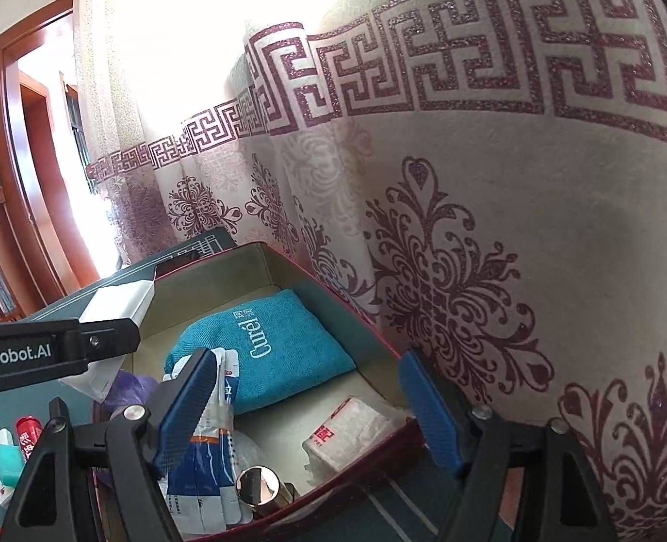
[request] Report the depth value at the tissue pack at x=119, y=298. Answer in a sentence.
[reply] From the viewpoint of this photo, the tissue pack at x=119, y=298 is 141 mm away.
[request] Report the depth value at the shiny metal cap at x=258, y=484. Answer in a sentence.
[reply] From the viewpoint of this photo, the shiny metal cap at x=258, y=484 is 96 mm away.
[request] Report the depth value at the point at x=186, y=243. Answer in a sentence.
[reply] From the viewpoint of this photo, the point at x=186, y=243 is 481 mm away.
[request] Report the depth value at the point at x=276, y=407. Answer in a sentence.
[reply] From the viewpoint of this photo, the point at x=276, y=407 is 189 mm away.
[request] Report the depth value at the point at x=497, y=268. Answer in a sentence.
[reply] From the viewpoint of this photo, the point at x=497, y=268 is 103 mm away.
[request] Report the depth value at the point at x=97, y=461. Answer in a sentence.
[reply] From the viewpoint of this photo, the point at x=97, y=461 is 49 mm away.
